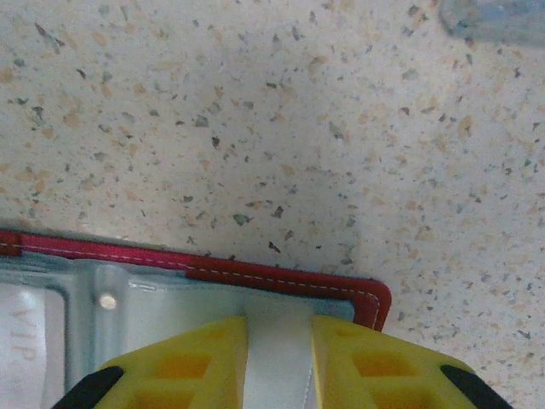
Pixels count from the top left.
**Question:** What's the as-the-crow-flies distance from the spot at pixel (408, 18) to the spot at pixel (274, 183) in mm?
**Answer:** about 49mm

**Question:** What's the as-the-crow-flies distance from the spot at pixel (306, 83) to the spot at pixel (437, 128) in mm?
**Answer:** about 35mm

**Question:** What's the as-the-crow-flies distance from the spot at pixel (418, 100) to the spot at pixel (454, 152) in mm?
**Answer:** about 17mm

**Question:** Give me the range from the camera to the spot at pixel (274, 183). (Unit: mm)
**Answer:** about 86mm

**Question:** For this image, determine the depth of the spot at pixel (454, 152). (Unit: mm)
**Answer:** about 85mm

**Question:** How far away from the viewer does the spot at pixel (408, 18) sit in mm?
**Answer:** about 75mm

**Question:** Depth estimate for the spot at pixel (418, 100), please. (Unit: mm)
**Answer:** about 80mm

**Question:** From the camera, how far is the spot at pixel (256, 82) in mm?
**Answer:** about 78mm

